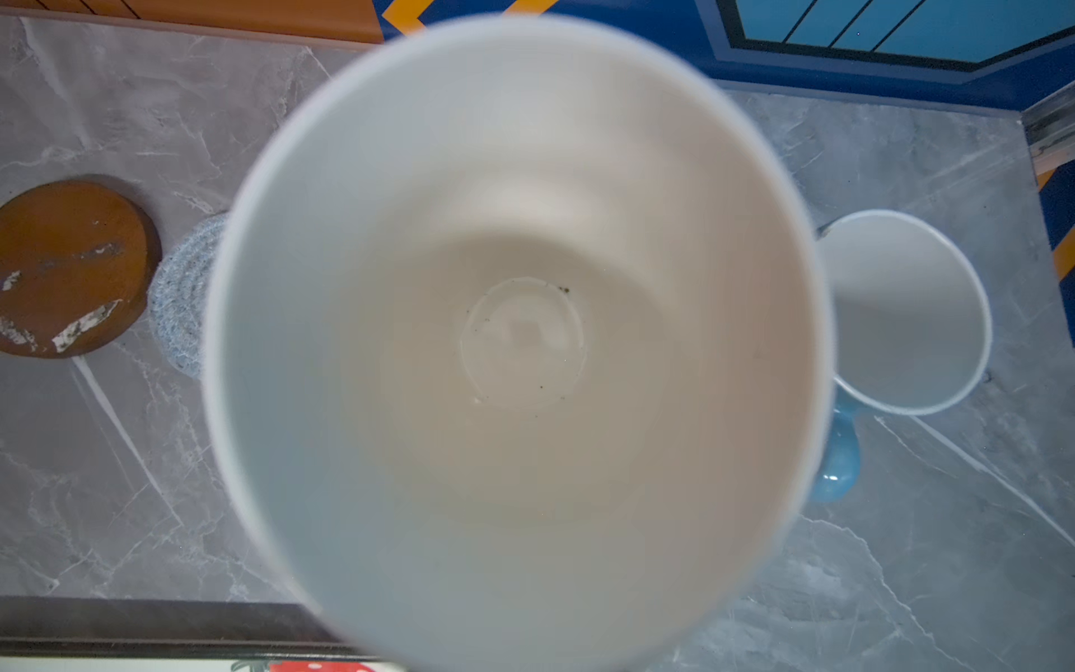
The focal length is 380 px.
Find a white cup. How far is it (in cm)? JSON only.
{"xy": [908, 295], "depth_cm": 17.7}
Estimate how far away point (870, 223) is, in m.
0.163
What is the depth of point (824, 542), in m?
0.244
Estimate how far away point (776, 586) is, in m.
0.237
